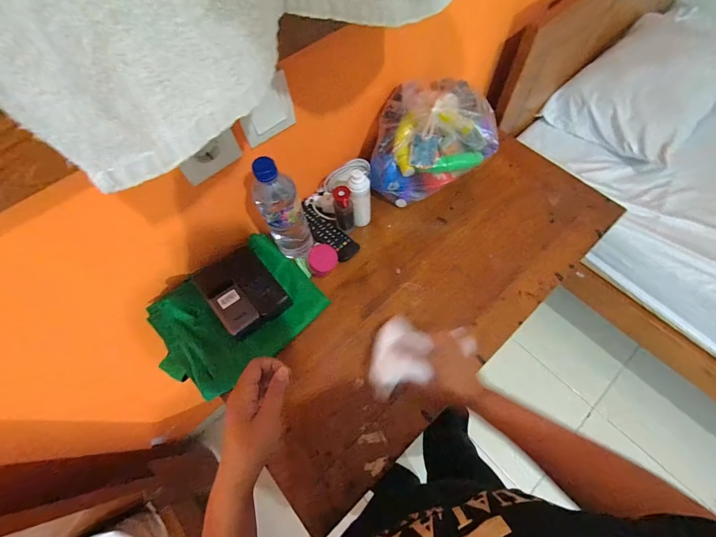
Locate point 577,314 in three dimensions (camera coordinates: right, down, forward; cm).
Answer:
(86.2, 18.3, 123.9)

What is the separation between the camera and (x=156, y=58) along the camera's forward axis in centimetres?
18.8

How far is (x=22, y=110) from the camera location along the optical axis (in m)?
0.16

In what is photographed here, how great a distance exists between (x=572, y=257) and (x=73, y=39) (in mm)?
701

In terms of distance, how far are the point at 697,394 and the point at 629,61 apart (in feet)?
3.62

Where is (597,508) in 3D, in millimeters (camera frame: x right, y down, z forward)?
(255, 257, 337)

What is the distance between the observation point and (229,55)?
0.21 metres

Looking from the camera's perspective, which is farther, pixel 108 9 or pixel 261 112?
pixel 261 112

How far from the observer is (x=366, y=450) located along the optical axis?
471 millimetres

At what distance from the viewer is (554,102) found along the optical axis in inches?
39.30

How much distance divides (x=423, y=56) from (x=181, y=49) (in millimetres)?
640

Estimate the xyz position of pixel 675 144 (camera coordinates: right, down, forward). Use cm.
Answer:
(87.2, -34.0, 86.6)

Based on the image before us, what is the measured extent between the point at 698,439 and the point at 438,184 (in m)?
1.39

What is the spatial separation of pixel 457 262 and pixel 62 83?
55.5cm

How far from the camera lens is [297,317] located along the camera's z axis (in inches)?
21.98

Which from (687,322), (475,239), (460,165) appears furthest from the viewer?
(687,322)

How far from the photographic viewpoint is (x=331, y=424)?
49.3 cm

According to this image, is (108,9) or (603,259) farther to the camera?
(603,259)

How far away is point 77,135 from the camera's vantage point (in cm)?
17.9

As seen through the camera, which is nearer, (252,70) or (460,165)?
(252,70)

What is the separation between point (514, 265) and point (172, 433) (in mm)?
1012

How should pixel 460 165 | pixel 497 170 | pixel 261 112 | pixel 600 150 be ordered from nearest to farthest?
pixel 261 112
pixel 460 165
pixel 497 170
pixel 600 150

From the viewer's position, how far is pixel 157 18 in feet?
0.58
